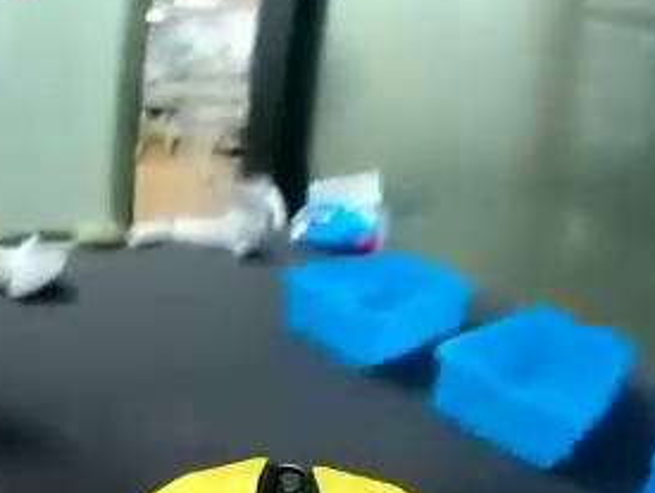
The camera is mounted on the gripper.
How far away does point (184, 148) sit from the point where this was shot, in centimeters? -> Its depth is about 159.0 cm.
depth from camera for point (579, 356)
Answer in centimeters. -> Depth: 40.8 cm.
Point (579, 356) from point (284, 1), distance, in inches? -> Approximately 30.8 in.
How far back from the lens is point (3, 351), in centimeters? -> Depth: 34.0 cm.
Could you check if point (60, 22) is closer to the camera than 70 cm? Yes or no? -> no
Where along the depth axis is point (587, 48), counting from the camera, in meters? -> It's 0.516 m away.
